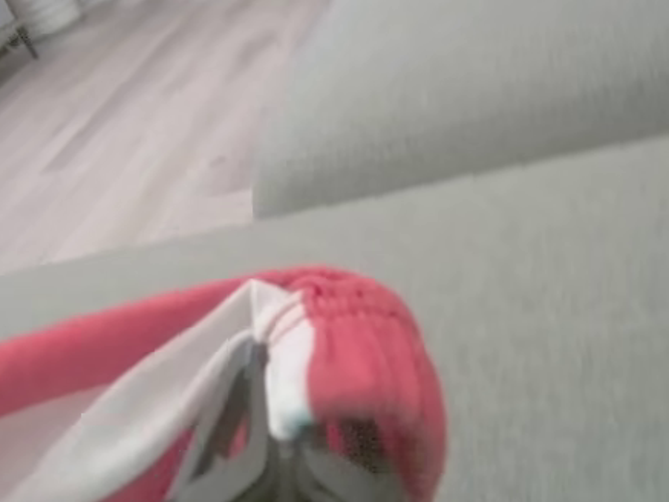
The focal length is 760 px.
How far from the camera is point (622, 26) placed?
510mm

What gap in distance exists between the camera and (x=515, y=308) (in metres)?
0.273

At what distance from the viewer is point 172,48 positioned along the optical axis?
7.631 feet

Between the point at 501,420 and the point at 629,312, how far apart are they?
60 millimetres

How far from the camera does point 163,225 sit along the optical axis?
133.5cm

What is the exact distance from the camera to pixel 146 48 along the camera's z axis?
2.462 m

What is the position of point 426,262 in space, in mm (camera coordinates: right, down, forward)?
(38, 5, 318)

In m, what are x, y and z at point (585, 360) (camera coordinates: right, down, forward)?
(0.078, 0.035, 0.241)

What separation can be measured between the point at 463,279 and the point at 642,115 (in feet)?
0.817

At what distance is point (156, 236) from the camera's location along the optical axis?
4.298 ft

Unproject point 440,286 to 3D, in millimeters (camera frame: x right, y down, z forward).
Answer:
(41, 15, 300)

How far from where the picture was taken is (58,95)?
2.395m

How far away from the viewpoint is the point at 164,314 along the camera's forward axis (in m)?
0.121

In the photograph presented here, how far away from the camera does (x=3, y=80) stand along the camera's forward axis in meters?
2.911

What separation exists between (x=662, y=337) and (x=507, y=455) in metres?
0.064
